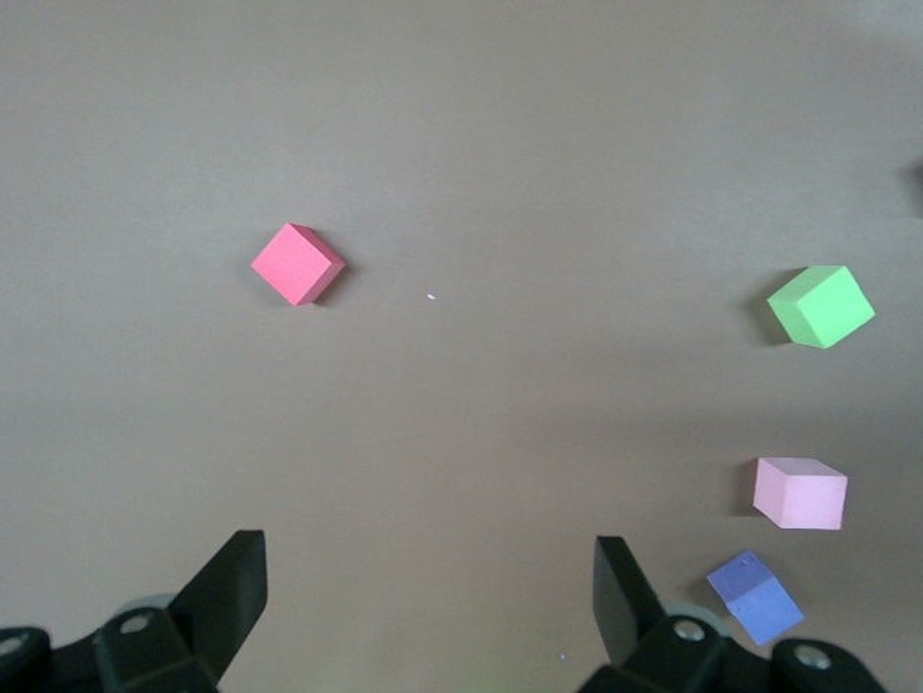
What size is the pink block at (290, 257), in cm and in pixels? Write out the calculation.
Actual size ≈ 7.0 cm
Edges: (272, 240), (324, 288)
Size in pixels = √((324 - 272)² + (288 - 240)²) = 71 px
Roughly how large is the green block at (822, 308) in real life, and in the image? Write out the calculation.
Actual size ≈ 8.0 cm
Edges: (800, 274), (842, 338)
Size in pixels = √((842 - 800)² + (338 - 274)²) = 77 px
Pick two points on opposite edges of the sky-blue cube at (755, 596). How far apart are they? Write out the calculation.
Actual size ≈ 5.9 cm
Edges: (733, 613), (777, 581)
Size in pixels = √((777 - 733)² + (613 - 581)²) = 54 px
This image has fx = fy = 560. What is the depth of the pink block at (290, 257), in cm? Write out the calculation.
Depth = focal length × actual size / size in pixels = 560 × 7.0 / 71 = 55.2 cm
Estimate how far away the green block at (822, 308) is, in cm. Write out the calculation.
Depth = focal length × actual size / size in pixels = 560 × 8.0 / 77 = 58.2 cm
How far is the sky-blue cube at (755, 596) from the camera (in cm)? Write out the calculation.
Depth = focal length × actual size / size in pixels = 560 × 5.9 / 54 = 61.2 cm
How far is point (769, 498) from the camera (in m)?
0.62
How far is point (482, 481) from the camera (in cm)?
65.3
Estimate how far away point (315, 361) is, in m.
0.64
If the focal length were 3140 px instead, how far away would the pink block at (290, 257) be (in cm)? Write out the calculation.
Depth = focal length × actual size / size in pixels = 3140 × 7.0 / 71 = 309.6 cm
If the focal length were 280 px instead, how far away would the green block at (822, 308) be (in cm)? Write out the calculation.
Depth = focal length × actual size / size in pixels = 280 × 8.0 / 77 = 29.1 cm
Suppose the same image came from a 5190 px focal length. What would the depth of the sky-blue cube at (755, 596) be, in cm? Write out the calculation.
Depth = focal length × actual size / size in pixels = 5190 × 5.9 / 54 = 567.1 cm
